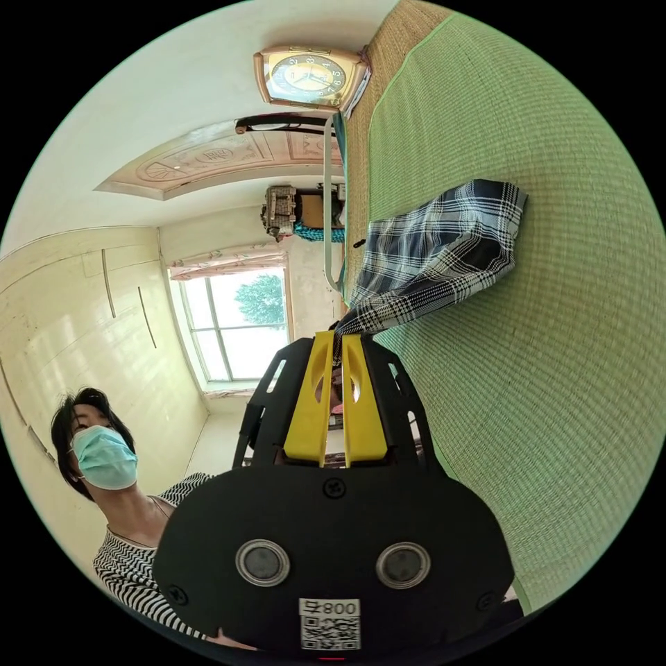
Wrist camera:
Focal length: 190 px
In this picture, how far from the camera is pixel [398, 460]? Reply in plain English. It's about 6 cm away.
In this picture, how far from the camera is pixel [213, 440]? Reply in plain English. It's about 296 cm away.
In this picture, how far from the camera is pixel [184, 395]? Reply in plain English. It's about 279 cm away.
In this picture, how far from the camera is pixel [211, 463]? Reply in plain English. It's about 255 cm away.
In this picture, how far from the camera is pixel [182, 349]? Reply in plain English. It's about 283 cm away.
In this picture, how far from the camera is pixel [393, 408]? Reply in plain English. It's about 7 cm away.
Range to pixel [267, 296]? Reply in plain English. Approximately 284 cm.
